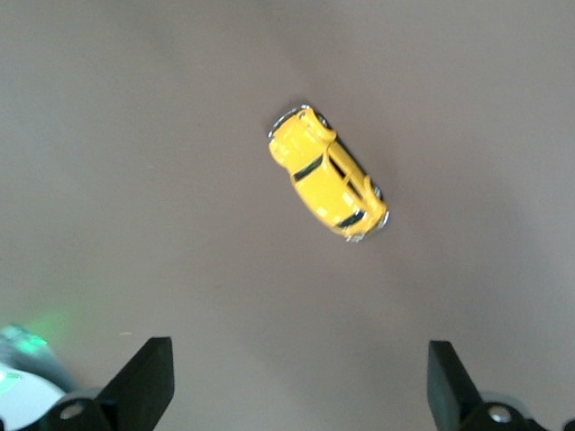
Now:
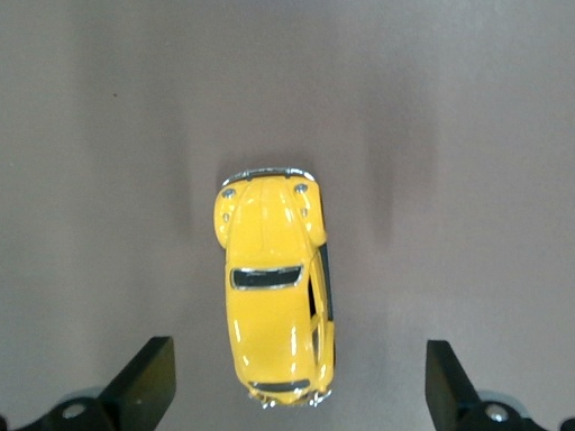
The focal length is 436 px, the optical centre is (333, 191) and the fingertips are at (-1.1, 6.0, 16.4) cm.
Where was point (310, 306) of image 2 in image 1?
[338, 172]
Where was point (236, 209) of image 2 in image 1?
[279, 144]
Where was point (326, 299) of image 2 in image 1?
[352, 163]
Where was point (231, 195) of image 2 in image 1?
[274, 139]
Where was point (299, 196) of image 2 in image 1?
[303, 120]
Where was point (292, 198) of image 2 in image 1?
[301, 123]
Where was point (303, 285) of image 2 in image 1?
[327, 163]
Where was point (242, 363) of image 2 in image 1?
[322, 213]
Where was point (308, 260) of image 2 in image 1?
[324, 150]
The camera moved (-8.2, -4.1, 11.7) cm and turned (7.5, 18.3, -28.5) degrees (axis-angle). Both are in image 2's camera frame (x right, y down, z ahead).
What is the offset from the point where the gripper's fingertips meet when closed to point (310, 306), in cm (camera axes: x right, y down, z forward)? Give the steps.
Match in image 1: (338, 172)
Lens distortion: small
With the camera's turn undone = (338, 172) rotated by (-7.5, -18.3, 28.5) degrees = (195, 197)
Parallax in x = 195 - 310 = -115 px
Pixels from centre = 195 - 333 = -138 px
Depth = (focal length × move right - pixels from centre × move ahead) / parallax = (436 × (-8.2) - (-138) × 11.7) / (-115) = (-3575.2 - (-1614.6)) / (-115) = -1960.6 / (-115) = 17.0 cm
Right of the camera = (x - centre x) × depth / focal length = (310 - 333) × 17.0 / 436 = -0.9 cm
Down from the camera = (y - centre y) × depth / focal length = (306 - 191) × 17.0 / 436 = 4.5 cm
Offset = (right, down, depth) - fingertips = (-0.9, 4.5, 17.0) - (-1.1, 6.0, 16.4) = (0.2, -1.5, 0.6) cm
Would the fingertips close on that exact spot? maybe
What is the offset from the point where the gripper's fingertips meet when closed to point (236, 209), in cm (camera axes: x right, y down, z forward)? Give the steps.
Match in image 1: (279, 144)
Lens distortion: small
With the camera's turn undone = (279, 144) rotated by (-7.5, -18.3, 28.5) degrees = (152, 140)
Parallax in x = 152 - 236 = -84 px
Pixels from centre = 152 - 333 = -181 px
Depth = (focal length × move right - pixels from centre × move ahead) / parallax = (436 × (-8.2) - (-181) × 11.7) / (-84) = (-3575.2 - (-2117.7)) / (-84) = -1457.5 / (-84) = 17.4 cm
Right of the camera = (x - centre x) × depth / focal length = (236 - 333) × 17.4 / 436 = -3.9 cm
Down from the camera = (y - centre y) × depth / focal length = (209 - 191) × 17.4 / 436 = 0.7 cm
Offset = (right, down, depth) - fingertips = (-3.9, 0.7, 17.4) - (-1.1, 6.0, 16.4) = (-2.8, -5.3, 1.0) cm
Would the fingertips close on that exact spot? no
